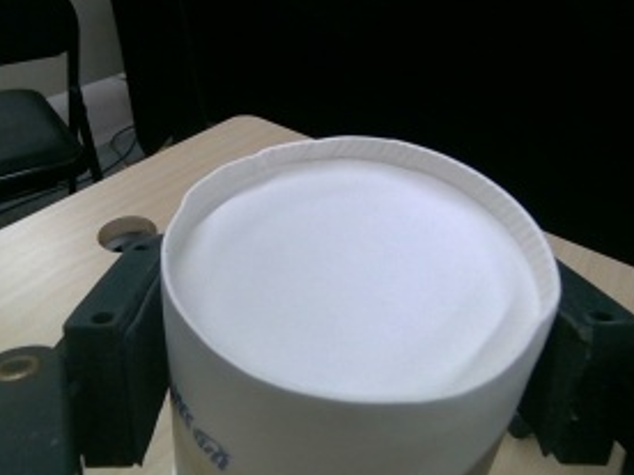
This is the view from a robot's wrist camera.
Which is the far one, pixel x=76, y=47 or pixel x=373, y=161?
=> Pixel x=76, y=47.
Does the camera see pixel x=175, y=113 from a shorter distance than pixel x=109, y=356?
=> No.
Pick the farther one: pixel x=26, y=10 or pixel x=433, y=361.
=> Pixel x=26, y=10.
What's the range from the camera to pixel x=336, y=248?
=> About 81 mm.
Estimate how far pixel x=76, y=47 lies from pixel x=336, y=248 in the physical scene.
=> About 985 mm.
